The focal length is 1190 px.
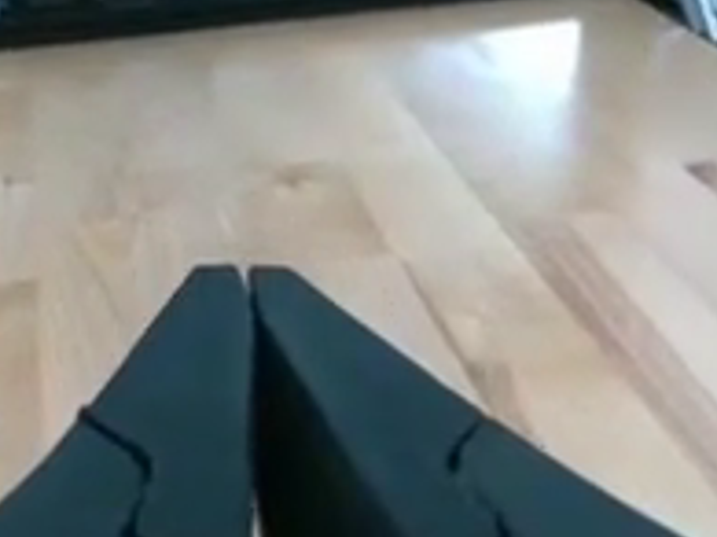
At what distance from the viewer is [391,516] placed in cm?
6.7

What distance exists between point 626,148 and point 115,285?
0.804 ft

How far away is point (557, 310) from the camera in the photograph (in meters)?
0.446

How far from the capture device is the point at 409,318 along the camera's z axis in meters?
0.442

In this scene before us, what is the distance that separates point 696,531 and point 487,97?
12.20 inches

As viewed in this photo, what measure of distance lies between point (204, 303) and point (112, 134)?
1.650 feet

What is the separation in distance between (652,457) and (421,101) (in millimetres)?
278

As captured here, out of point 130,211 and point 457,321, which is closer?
point 457,321

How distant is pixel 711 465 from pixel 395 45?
0.367m

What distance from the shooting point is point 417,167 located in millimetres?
549

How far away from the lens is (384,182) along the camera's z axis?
0.537 m

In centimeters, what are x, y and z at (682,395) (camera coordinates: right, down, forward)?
(9.8, 3.8, 40.4)

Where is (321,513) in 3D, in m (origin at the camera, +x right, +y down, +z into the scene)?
(-0.003, 0.016, 0.081)

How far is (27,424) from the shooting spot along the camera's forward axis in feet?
1.253

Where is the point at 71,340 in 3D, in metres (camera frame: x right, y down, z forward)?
(-0.104, 0.026, 0.425)

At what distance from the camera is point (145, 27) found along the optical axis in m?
0.711

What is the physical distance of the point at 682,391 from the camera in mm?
406

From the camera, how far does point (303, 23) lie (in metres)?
0.726

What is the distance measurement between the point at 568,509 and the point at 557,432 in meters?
0.324
